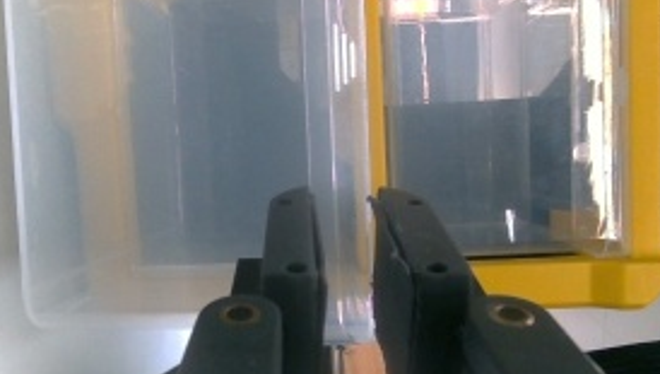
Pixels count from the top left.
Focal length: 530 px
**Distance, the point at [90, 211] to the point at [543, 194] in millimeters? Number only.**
158

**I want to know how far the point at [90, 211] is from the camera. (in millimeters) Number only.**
163

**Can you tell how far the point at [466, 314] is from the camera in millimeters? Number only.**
73

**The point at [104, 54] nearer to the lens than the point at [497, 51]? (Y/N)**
Y

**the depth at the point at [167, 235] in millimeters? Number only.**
171

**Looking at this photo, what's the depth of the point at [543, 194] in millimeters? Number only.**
196

